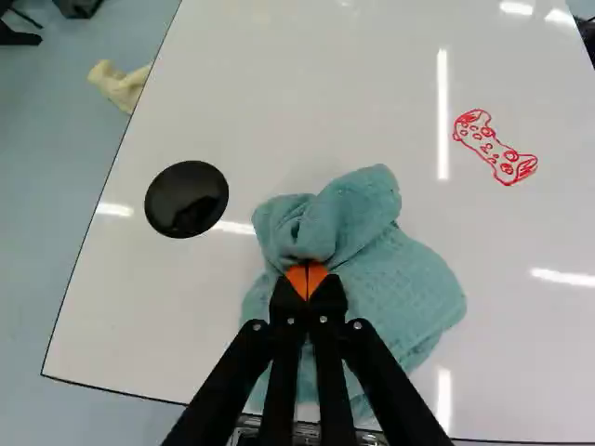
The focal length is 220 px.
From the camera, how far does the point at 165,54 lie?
0.292m

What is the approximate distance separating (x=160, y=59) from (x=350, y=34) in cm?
25.9

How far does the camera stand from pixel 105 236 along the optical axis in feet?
0.743

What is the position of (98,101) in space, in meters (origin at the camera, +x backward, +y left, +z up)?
(-1.201, 1.166, 0.736)

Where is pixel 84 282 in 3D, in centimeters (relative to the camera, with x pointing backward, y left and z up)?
(-21.4, 21.9, -5.0)

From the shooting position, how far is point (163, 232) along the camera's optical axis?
0.741 ft

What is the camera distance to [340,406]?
86 millimetres

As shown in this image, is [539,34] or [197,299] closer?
[197,299]

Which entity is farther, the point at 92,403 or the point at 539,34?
the point at 92,403

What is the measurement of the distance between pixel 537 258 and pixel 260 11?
462 mm

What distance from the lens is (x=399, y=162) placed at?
24.4cm

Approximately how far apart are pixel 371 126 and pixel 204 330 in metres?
0.276

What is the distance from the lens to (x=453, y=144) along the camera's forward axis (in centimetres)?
24.8

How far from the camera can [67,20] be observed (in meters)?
1.413

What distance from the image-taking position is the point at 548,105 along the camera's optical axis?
26.2 cm

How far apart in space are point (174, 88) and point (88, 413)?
1.204 meters

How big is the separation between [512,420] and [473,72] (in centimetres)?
38.0

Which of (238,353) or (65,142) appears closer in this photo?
(238,353)

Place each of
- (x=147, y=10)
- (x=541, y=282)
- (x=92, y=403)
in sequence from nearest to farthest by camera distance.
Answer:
(x=541, y=282) → (x=92, y=403) → (x=147, y=10)

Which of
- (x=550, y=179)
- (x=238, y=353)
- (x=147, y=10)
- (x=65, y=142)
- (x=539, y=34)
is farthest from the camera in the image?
(x=147, y=10)

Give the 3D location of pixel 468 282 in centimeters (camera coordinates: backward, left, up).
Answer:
(-21.0, -15.5, -4.7)

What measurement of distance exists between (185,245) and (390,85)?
0.302 metres

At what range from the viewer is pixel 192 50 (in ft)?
0.957
